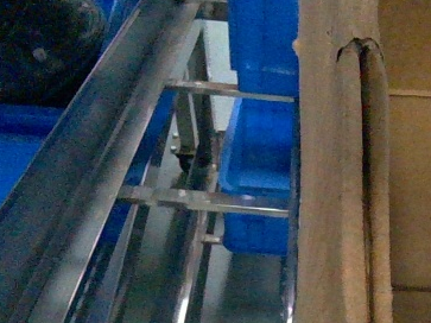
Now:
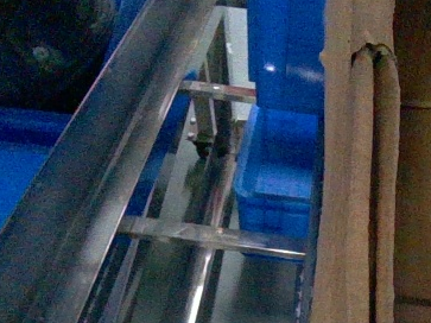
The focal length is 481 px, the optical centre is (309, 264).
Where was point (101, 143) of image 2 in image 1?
[99, 119]
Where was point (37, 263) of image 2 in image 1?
[49, 210]
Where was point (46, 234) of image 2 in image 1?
[56, 188]
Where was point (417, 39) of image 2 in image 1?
out of view
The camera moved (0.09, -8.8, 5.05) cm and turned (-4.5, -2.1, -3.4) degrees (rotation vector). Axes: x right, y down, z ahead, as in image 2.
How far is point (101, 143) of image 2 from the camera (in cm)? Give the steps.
Same point in image 1: (99, 119)
Lens distortion: small
Corrected for the turn = (99, 119) rotated by (4.5, 2.1, 3.4) degrees = (124, 67)
Disparity in y = 67 - 143 = -76 px
Pixels from centre = 67 - 264 = -197 px
Depth = (focal length * move down - pixels from centre * move ahead) / disparity = (481 * (-8.8) - (-197) * 5.05) / (-76) = (-4232.8 - (-994.85)) / (-76) = -3237.95 / (-76) = 42.6 cm
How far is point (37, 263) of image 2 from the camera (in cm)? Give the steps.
Same point in image 1: (49, 210)
Lens distortion: small
Corrected for the turn = (49, 210) rotated by (4.5, 2.1, 3.4) degrees = (73, 158)
Disparity in y = 158 - 263 = -105 px
Pixels from centre = 158 - 264 = -106 px
Depth = (focal length * move down - pixels from centre * move ahead) / disparity = (481 * (-8.8) - (-106) * 5.05) / (-105) = (-4232.8 - (-535.3)) / (-105) = -3697.5 / (-105) = 35.2 cm
